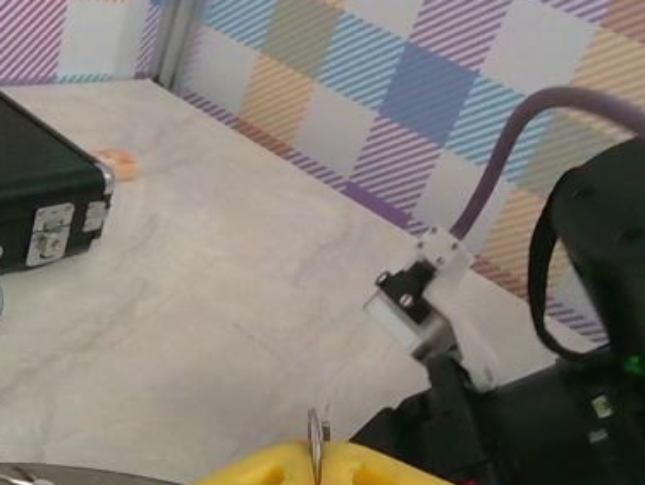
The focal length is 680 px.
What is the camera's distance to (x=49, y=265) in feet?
1.43

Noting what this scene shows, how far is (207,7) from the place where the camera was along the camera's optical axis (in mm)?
856

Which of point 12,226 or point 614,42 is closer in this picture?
point 12,226

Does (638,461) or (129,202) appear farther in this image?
(129,202)

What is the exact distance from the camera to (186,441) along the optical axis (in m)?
0.35

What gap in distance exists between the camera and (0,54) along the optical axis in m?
0.68

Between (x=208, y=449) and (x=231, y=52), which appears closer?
(x=208, y=449)

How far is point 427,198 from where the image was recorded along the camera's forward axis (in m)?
0.77

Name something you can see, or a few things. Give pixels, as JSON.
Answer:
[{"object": "keyring", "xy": [317, 429]}]

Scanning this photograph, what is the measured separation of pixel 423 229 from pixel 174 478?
1.664 feet

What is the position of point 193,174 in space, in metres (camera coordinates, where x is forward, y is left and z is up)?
(0.636, 0.122, 0.064)

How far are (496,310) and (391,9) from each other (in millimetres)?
353

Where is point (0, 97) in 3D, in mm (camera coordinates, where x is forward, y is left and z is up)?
(470, 227, 103)

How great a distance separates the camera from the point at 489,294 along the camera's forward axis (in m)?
0.64

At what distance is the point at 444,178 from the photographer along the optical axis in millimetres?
756

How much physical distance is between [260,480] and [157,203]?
19.66 inches

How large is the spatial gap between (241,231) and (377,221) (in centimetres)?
17.8

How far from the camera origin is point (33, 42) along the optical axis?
0.71 metres
